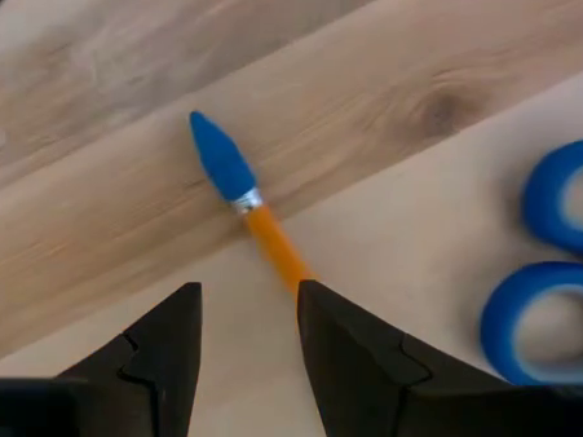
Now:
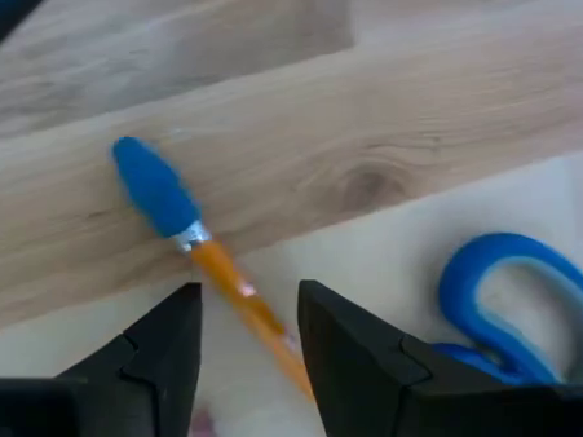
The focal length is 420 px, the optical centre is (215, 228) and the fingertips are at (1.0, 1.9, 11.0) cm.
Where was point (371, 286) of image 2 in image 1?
[449, 213]
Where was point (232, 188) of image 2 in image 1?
[310, 138]
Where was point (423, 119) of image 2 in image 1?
[489, 34]
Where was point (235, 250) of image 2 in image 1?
[306, 202]
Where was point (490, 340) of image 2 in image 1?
out of view
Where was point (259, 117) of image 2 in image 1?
[328, 66]
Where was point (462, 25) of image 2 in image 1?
out of view
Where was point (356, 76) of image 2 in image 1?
[415, 7]
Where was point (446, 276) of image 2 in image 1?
[528, 190]
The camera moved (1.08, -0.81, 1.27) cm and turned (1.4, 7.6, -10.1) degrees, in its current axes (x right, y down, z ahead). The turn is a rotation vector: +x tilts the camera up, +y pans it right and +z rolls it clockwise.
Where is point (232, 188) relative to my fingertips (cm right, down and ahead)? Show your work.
Same point in image 1: (310, 138)
Lens distortion: small
With the camera's turn undone = (310, 138) rotated by (-1.4, -7.6, 10.1) degrees = (266, 163)
Shift in x = 266 − 232 = 34 px
Pixels from centre = 266 − 215 = 51 px
Depth = (focal length × move right − pixels from centre × move ahead) ÷ shift = (420 × 1.08 − 51 × 1.27) ÷ 34 = (453.6 − 64.77) ÷ 34 = 388.83 ÷ 34 = 11.4 cm
Right of the camera = (x − centre x) × depth ÷ focal length = (232 − 215) × 11.4 ÷ 420 = 0.5 cm
Down from the camera = (y − centre y) × depth ÷ focal length = (188 − 228) × 11.4 ÷ 420 = -1.1 cm
Offset = (right, down, depth) − fingertips = (0.5, -1.1, 11.4) − (1.0, 1.9, 11.0) = (-0.5, -3.0, 0.4) cm
Between the fingers? no
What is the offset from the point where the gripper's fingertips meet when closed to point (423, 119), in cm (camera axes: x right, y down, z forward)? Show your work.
Same point in image 1: (489, 34)
Lens distortion: small, but the point shifts too little to triangulate reliably
Depth by eye ≈ 11.3 cm
Right of the camera = (x − centre x) × depth ÷ focal length = (423 − 215) × 11.3 ÷ 420 = 5.6 cm
Down from the camera = (y − centre y) × depth ÷ focal length = (119 − 228) × 11.3 ÷ 420 = -2.9 cm
Offset = (right, down, depth) − fingertips = (5.6, -2.9, 11.3) − (1.0, 1.9, 11.0) = (4.6, -4.8, 0.3) cm
Between the fingers? no
